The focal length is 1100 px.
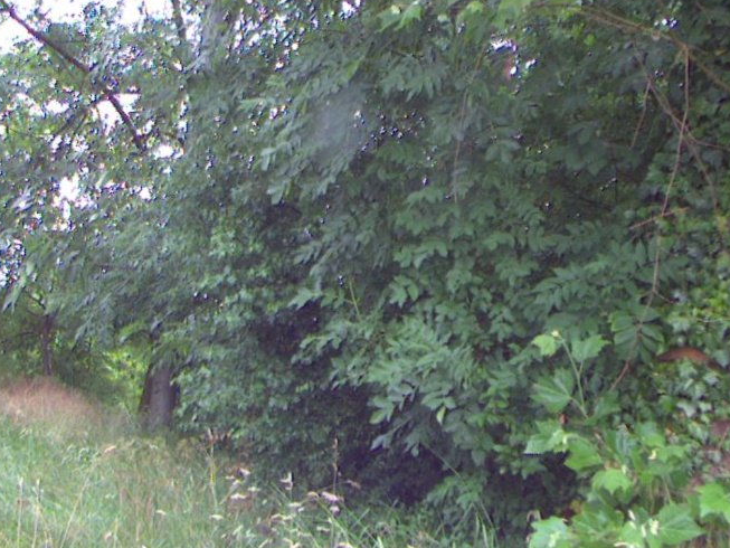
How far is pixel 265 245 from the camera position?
5376 millimetres

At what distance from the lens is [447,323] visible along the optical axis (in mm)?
4574

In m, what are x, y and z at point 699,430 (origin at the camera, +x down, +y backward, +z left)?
(0.58, -4.39, -1.25)

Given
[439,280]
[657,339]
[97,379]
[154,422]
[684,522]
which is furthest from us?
[97,379]

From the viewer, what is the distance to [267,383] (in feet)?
18.8

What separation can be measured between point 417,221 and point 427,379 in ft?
2.06

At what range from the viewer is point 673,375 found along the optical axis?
4.49m

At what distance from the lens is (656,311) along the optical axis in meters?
4.56

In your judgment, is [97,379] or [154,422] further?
[97,379]

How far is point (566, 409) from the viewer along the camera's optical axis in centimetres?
421

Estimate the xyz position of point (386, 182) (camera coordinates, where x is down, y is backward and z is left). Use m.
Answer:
(-0.36, -4.60, -0.07)

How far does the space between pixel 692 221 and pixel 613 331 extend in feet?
1.71

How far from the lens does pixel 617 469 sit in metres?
4.03

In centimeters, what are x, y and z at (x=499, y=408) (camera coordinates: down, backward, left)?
(51, -438, -51)

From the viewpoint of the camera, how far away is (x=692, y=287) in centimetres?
449

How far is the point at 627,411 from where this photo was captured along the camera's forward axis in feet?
14.6

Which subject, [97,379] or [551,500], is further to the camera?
[97,379]

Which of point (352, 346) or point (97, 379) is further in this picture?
point (97, 379)

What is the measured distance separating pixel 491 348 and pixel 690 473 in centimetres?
91

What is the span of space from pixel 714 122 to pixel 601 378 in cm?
105

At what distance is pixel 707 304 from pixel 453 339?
0.96 metres

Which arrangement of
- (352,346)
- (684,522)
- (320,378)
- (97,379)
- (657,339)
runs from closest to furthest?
(684,522)
(657,339)
(352,346)
(320,378)
(97,379)

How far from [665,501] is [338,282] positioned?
1.66 metres
